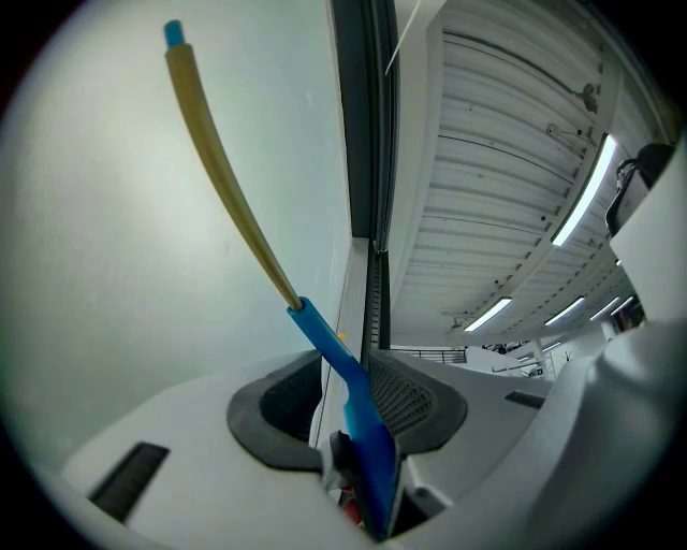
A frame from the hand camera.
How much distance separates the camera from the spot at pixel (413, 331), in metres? Around 3.461 metres
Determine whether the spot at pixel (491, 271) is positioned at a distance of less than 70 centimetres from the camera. No
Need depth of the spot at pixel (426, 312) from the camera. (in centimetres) Around 270.5 centimetres
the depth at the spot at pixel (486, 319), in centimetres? Around 227.0 centimetres
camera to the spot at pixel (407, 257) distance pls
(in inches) Around 62.0 inches
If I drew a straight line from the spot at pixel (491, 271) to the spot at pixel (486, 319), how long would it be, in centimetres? Around 111.2 centimetres
